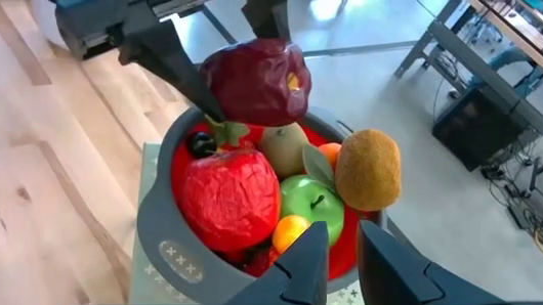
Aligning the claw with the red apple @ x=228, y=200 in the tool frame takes 0.07 m to the left and 0.03 m down.
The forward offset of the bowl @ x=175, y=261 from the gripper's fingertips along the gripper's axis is 0.08 m.
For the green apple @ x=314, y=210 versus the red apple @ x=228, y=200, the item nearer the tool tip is the red apple.
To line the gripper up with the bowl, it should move 0.10 m to the left and 0.06 m down.
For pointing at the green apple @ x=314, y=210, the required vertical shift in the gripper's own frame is down.
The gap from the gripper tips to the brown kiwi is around 0.17 m.
